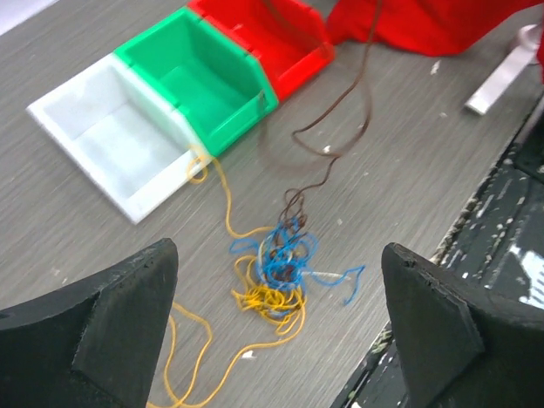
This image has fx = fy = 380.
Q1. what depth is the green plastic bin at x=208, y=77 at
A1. I'd say 55.6 cm.

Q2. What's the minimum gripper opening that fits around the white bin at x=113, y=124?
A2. Around 12.2 cm across.

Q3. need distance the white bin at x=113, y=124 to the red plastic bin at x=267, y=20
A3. Somewhere around 28.1 cm.

